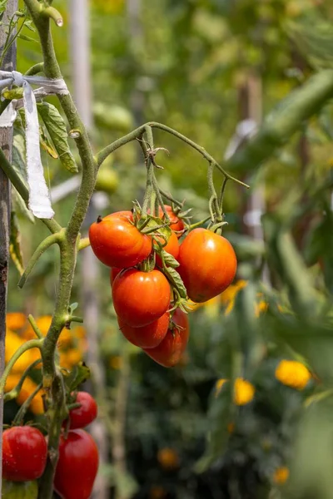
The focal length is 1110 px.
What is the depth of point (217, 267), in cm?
104.3
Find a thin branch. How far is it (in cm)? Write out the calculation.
Pixel: (39, 254)
Opposite edges: (17, 285), (62, 229)
Apparent span = √((62 - 17)² + (285 - 229)²) = 72 px
Physical span ≈ 6.4 cm
Depth = focal length · physical span / apparent span = 1110 · 6.4 / 72 = 98.7 cm
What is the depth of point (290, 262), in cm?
131.1
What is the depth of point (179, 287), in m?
1.04
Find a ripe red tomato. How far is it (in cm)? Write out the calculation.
Pixel: (206, 264)
Opposite edges: (206, 229), (206, 300)
Apparent span = 300 - 229 = 71 px
Physical span ≈ 6.8 cm
Depth = focal length · physical span / apparent span = 1110 · 6.8 / 71 = 106.3 cm
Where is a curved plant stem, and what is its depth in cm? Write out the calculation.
Pixel: (196, 148)
Opposite edges: (149, 121), (249, 187)
Apparent span = √((249 - 149)² + (187 - 121)²) = 120 px
Physical span ≈ 11.2 cm
Depth = focal length · physical span / apparent span = 1110 · 11.2 / 120 = 103.6 cm
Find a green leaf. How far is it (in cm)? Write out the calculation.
Pixel: (57, 134)
Opposite edges: (44, 102), (73, 172)
Apparent span = √((73 - 44)² + (172 - 102)²) = 76 px
Physical span ≈ 6.9 cm
Depth = focal length · physical span / apparent span = 1110 · 6.9 / 76 = 100.8 cm
